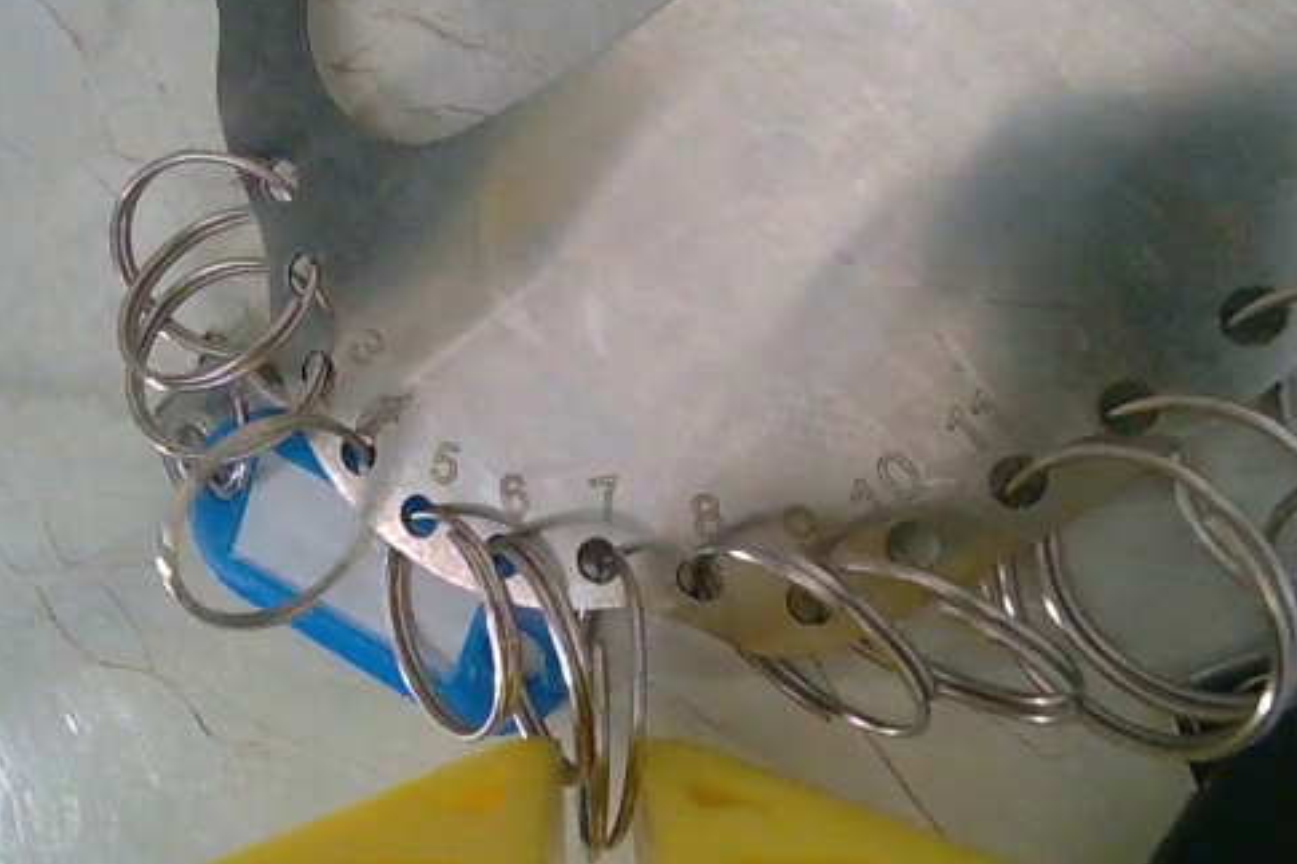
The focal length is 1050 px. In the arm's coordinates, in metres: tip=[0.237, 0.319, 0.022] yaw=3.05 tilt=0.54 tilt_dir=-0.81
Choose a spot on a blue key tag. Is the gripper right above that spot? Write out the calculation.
Blue key tag: at (311, 555)
Where the gripper would land: (608, 779)
Offset right in the image ≈ -0.036 m
Offset up in the image ≈ 0.017 m
Image right, in the arm's axes = (cos(yaw), sin(yaw)) = (cos(3.05), sin(3.05)) = (-0.996, 0.091)
Image up, in the arm's axes = (-sin(yaw), cos(yaw)) = (-0.091, -0.996)
Move = offset right × image right + offset up × image up = -0.036 × (-0.996, 0.091) + 0.017 × (-0.091, -0.996) = (0.034, -0.020) m
New position = tip + move = (0.237, 0.319) + (0.034, -0.020) = (0.271, 0.299) m
Length of the move = √(0.034² + (-0.020)²) = 0.039 m
Lined up (within 0.02 m)? 0.039 ≥ 0.02, so no
